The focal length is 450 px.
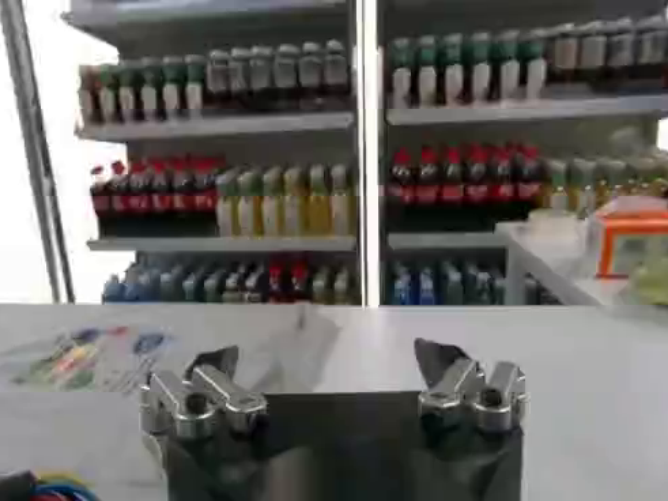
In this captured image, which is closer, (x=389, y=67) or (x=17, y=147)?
(x=389, y=67)

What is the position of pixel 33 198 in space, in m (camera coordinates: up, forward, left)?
(0.252, 2.111, 1.452)

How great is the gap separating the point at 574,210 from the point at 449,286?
16.03 inches

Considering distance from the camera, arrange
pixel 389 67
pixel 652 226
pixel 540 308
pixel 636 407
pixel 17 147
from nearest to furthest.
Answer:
1. pixel 636 407
2. pixel 540 308
3. pixel 652 226
4. pixel 389 67
5. pixel 17 147

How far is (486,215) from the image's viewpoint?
4.387 ft

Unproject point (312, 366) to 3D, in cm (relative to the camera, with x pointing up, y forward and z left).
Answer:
(-12.2, 46.9, 2.3)

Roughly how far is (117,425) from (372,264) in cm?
93.6

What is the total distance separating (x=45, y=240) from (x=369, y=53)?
183.8cm

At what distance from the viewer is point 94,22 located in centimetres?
137.9

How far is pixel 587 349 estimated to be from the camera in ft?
1.625

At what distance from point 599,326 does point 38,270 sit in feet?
8.167

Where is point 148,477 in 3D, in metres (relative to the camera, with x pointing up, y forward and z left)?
(-0.162, 0.313, 0.133)

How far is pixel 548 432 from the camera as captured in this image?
1.176 ft

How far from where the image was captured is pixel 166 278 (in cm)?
146.1

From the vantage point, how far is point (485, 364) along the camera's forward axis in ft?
1.527

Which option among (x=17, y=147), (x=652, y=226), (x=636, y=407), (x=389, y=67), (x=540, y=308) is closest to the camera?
(x=636, y=407)

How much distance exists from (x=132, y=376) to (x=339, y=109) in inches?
42.53

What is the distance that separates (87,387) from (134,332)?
5.15 inches

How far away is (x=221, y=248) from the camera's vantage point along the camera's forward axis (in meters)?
1.404

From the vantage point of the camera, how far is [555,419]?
0.374 m

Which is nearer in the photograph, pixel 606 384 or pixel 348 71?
pixel 606 384

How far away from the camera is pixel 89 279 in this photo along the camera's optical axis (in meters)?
2.174

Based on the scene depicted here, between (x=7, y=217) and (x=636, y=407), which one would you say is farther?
(x=7, y=217)
